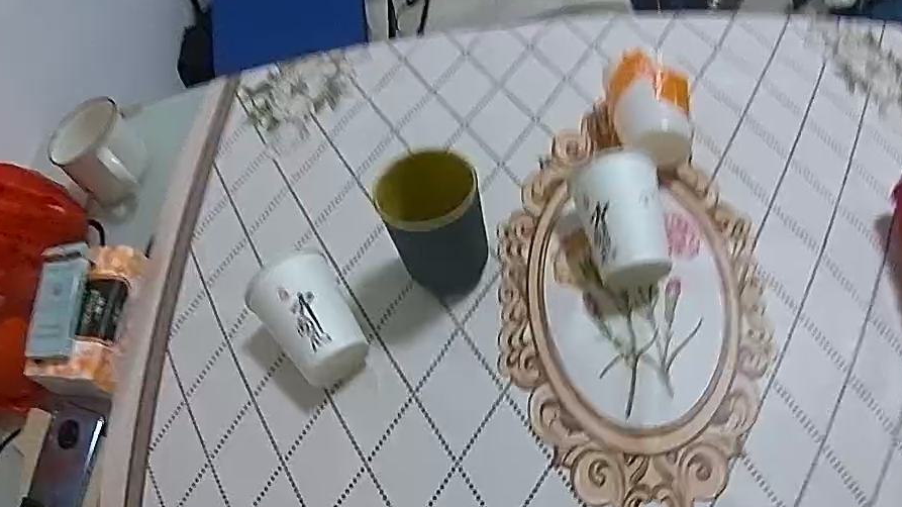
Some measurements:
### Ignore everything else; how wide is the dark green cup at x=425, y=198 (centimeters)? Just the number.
6.3

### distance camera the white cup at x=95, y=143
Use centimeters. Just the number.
51.5

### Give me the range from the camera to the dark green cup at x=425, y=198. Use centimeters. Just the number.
42.8

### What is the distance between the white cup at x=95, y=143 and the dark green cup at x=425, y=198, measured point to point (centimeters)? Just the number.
36.5

